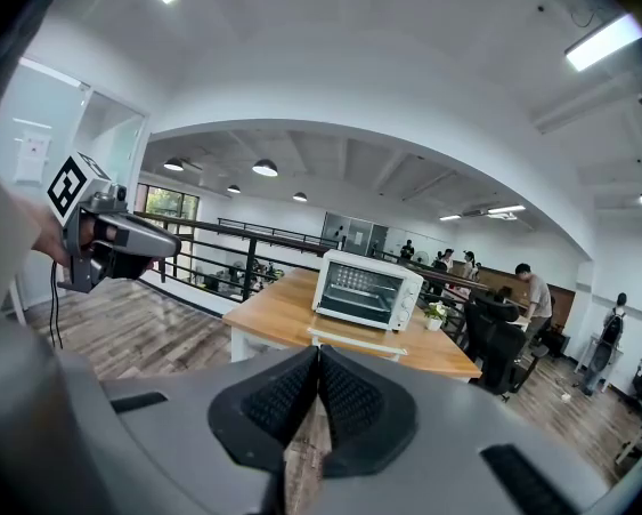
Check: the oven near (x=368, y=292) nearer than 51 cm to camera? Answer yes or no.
No
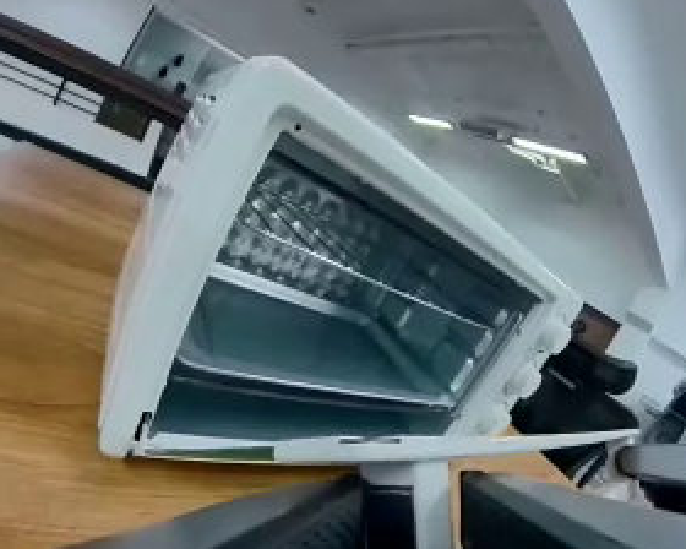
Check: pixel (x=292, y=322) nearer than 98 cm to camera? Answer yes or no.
Yes
